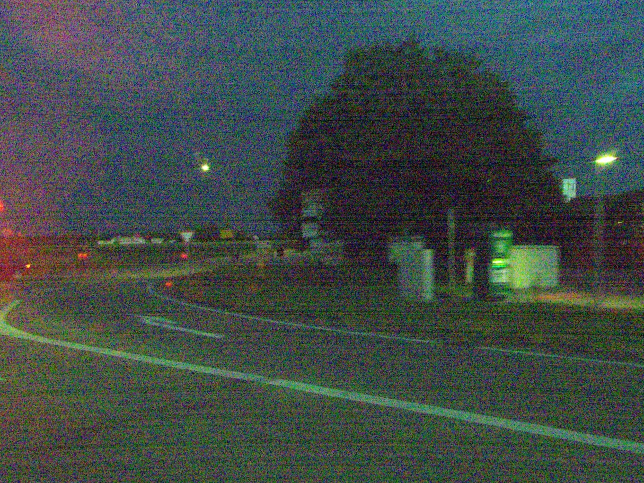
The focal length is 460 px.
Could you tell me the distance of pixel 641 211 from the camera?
99.0ft

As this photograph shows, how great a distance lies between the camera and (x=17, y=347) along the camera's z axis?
7.92m

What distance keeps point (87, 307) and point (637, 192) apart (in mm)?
32792

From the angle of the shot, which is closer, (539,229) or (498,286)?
(498,286)

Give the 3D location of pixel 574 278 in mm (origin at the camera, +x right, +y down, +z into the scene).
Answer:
(13889, 1989, 25326)

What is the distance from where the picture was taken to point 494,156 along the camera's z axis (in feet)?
75.3

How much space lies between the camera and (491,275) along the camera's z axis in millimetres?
13903

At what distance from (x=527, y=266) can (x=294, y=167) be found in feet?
55.9

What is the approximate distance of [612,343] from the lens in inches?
307

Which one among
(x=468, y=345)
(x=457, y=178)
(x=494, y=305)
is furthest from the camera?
(x=457, y=178)

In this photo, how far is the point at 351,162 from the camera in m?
27.3

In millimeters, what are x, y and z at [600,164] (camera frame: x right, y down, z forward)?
(7091, -1869, 11818)

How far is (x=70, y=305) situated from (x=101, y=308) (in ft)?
4.93

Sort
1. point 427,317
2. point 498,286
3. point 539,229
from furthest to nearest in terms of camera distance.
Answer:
point 539,229
point 498,286
point 427,317

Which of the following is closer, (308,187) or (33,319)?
(33,319)

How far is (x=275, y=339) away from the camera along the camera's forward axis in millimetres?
8697

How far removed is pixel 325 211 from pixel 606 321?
21.3m

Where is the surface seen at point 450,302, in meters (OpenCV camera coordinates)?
(3.83, 1.73, 13.69)

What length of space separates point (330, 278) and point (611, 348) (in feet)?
53.4

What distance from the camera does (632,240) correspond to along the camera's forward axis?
29.4 metres

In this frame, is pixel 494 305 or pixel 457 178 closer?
pixel 494 305

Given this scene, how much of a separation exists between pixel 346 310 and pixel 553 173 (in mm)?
36291

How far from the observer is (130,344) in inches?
325
